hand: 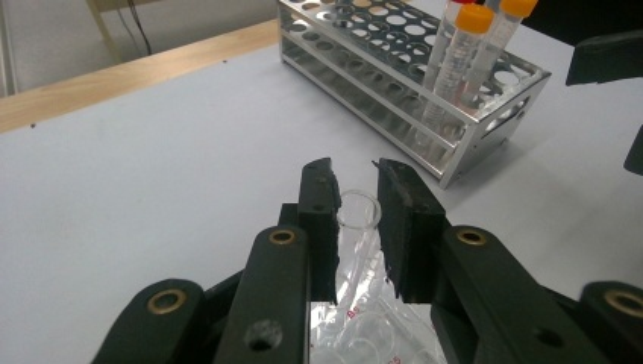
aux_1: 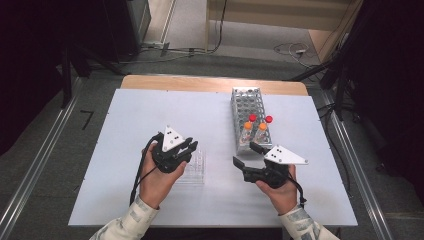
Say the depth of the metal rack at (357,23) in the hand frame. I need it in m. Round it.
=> 0.30
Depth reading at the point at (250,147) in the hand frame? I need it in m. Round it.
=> 0.30
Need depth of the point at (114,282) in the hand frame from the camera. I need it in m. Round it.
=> 0.22
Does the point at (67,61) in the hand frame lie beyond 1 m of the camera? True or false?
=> True.
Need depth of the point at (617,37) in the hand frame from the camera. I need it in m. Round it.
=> 0.17
